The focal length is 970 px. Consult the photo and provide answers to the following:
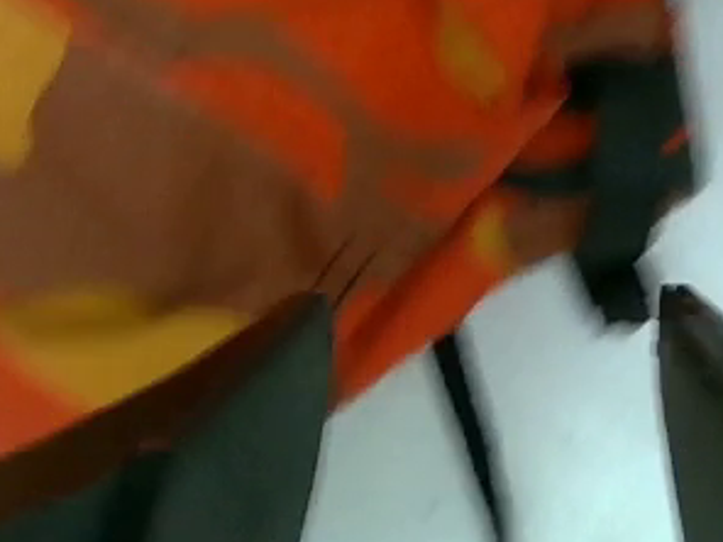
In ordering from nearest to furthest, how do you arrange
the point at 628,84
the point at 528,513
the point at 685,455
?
the point at 685,455
the point at 628,84
the point at 528,513

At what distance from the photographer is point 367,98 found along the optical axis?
0.612 feet

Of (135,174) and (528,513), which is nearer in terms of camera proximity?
(135,174)

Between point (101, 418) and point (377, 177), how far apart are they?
0.10 meters

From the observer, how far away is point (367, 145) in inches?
7.57

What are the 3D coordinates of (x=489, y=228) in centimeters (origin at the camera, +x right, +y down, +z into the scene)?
(2.7, -0.9, 20.2)

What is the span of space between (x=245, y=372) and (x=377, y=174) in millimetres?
90

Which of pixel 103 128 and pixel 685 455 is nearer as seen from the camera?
pixel 685 455

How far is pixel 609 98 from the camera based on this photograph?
0.606 ft

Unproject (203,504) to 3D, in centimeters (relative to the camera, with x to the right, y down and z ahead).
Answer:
(-1.4, 2.1, 9.5)

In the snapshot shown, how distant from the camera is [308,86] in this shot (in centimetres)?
18.7

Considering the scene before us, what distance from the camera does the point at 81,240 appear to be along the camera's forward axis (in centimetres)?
20.0

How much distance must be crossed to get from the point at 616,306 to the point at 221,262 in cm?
8.6

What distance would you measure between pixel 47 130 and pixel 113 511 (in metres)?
0.13

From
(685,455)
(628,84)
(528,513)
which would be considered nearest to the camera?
(685,455)

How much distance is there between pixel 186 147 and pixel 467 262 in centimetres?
6.2

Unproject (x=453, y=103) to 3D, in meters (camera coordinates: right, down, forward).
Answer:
(0.017, -0.032, 0.183)

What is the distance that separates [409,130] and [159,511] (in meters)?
0.12

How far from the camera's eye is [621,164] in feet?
0.61

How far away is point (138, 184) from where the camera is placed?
196mm

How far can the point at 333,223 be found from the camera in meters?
0.20

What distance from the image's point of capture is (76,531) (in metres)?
0.07

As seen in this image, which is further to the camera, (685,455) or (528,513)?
(528,513)
